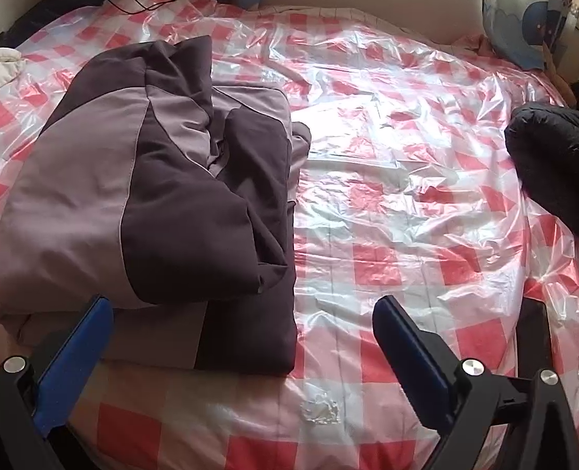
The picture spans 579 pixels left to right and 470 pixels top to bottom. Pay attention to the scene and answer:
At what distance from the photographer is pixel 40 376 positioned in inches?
2.26

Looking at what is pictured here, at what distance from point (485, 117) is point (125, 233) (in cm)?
80.3

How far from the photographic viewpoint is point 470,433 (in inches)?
2.04

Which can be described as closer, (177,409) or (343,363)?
(177,409)

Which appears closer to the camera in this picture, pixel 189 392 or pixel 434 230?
pixel 189 392

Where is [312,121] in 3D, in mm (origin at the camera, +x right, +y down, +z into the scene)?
(46, -205, 555)

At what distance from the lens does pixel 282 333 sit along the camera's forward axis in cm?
25.2

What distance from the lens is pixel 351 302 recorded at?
0.324 meters

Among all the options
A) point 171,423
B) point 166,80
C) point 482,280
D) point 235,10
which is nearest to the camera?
point 171,423

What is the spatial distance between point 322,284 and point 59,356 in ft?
0.931

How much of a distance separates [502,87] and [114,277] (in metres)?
0.999

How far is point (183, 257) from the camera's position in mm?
170

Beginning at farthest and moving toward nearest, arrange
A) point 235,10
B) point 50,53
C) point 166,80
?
point 235,10 > point 50,53 > point 166,80

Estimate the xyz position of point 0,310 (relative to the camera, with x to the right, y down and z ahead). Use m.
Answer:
(-0.229, 0.069, 0.175)

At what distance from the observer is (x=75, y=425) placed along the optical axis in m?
0.198

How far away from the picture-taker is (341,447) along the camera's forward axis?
22.3 centimetres

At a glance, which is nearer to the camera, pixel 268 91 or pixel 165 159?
pixel 165 159

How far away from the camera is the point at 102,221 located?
181 millimetres

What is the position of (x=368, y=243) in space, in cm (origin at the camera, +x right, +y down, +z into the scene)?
(9.6, 1.1, 38.0)

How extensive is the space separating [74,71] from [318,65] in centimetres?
60.3

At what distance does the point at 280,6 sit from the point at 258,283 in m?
1.130

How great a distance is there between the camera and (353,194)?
433 millimetres

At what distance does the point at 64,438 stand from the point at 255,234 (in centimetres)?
25.0
